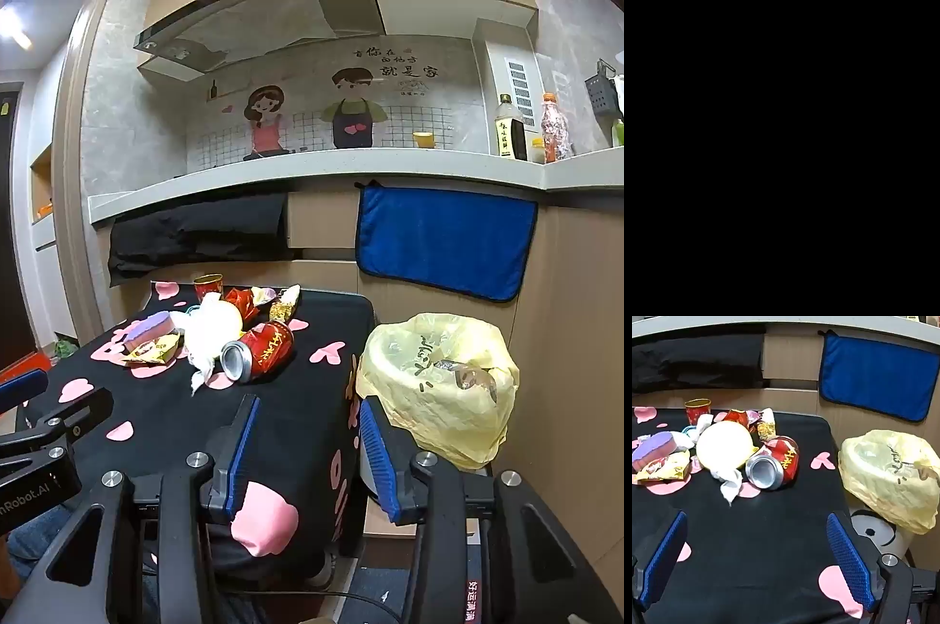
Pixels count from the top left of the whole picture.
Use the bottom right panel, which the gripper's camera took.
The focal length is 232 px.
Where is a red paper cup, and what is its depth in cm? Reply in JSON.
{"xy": [698, 410], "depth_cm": 54.7}
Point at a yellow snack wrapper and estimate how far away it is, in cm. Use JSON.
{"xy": [663, 468], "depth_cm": 41.8}
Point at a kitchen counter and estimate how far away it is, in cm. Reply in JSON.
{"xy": [793, 317], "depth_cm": 52.5}
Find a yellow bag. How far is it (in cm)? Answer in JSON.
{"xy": [891, 475], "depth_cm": 37.2}
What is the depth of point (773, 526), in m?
0.31
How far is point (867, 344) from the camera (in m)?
0.53
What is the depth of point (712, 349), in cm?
58.4
